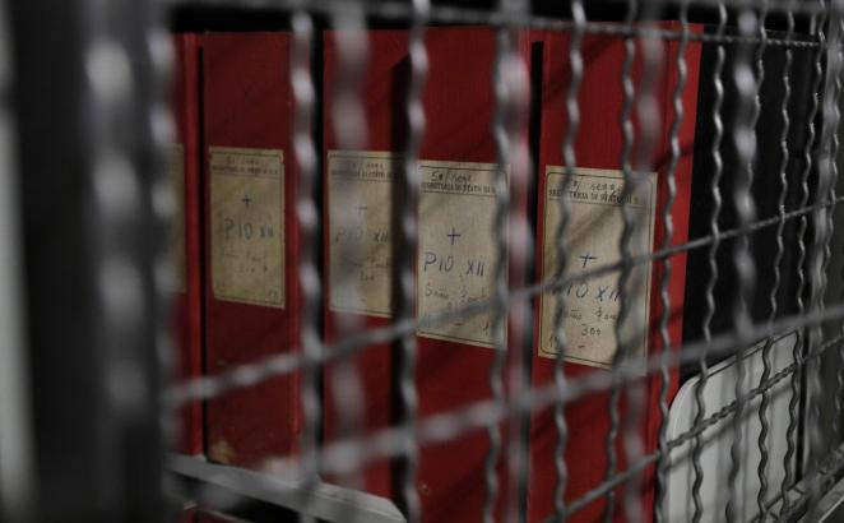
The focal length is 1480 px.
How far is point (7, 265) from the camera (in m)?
0.580
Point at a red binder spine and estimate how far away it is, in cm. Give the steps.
Pixel: (361, 241)
Opposite edges: (357, 486), (372, 31)
Size in pixels = √((372 - 357)² + (486 - 31)²) = 455 px
True size ≈ 33.4 cm
Depth = focal length · true size / size in pixels = 1480 · 33.4 / 455 = 108.6 cm
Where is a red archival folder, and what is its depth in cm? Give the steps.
Pixel: (593, 249)
Opposite edges: (582, 521), (620, 38)
Size in pixels = √((620 - 582)² + (521 - 38)²) = 484 px
True size ≈ 32.6 cm
Depth = focal length · true size / size in pixels = 1480 · 32.6 / 484 = 99.7 cm
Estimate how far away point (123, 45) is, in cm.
58.3
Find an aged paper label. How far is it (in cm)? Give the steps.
Pixel: (590, 255)
Opposite edges: (596, 169), (596, 365)
Size in pixels = 365 - 169 = 196 px
True size ≈ 13.2 cm
Depth = focal length · true size / size in pixels = 1480 · 13.2 / 196 = 99.7 cm
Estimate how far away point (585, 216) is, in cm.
99.1
